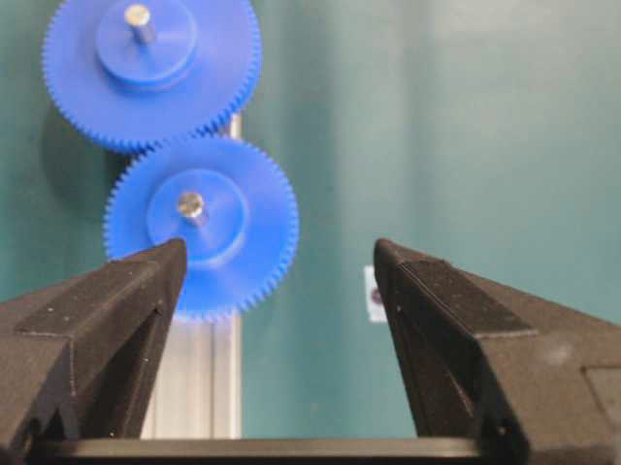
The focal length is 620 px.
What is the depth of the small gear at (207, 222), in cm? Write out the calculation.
True size ≈ 10.2 cm
Edge pixels: (134, 160), (278, 283)
Size in the image = √((278 - 134)² + (283 - 160)²) = 189 px
Depth = focal length · true size / size in the image = 620 · 10.2 / 189 = 33.5 cm
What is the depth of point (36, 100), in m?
0.43
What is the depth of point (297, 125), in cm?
42.4
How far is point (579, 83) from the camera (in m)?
0.43
